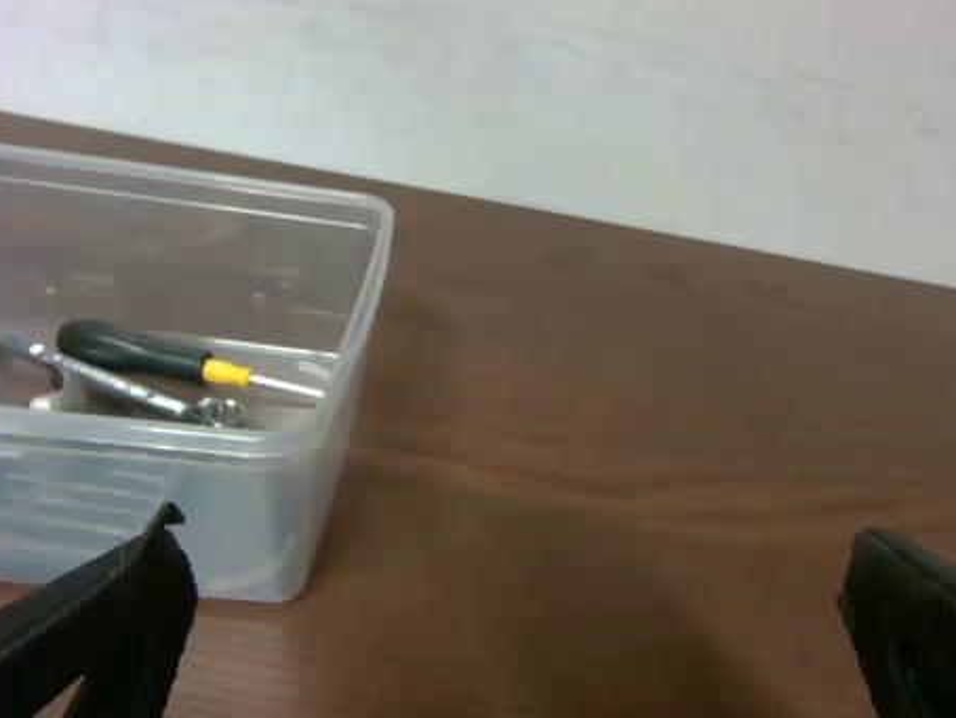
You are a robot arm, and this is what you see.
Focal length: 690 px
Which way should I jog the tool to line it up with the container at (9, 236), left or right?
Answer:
left
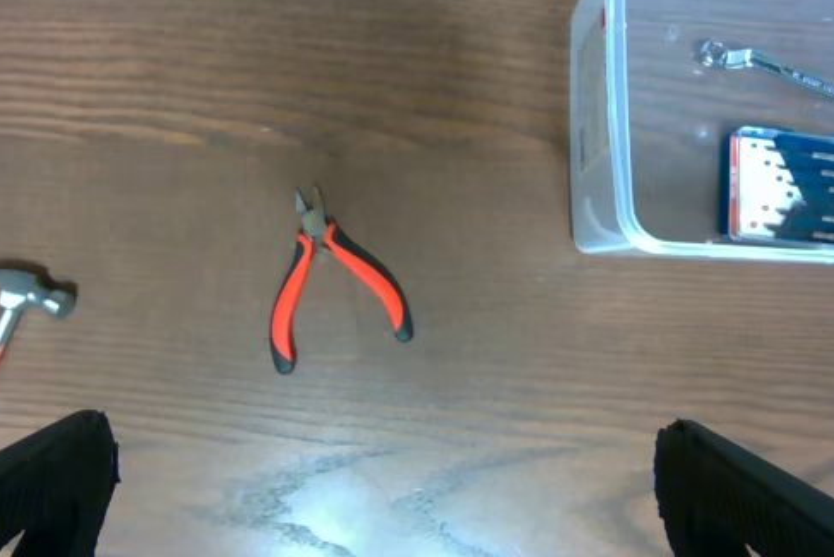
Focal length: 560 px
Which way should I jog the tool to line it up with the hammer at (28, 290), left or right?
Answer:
left
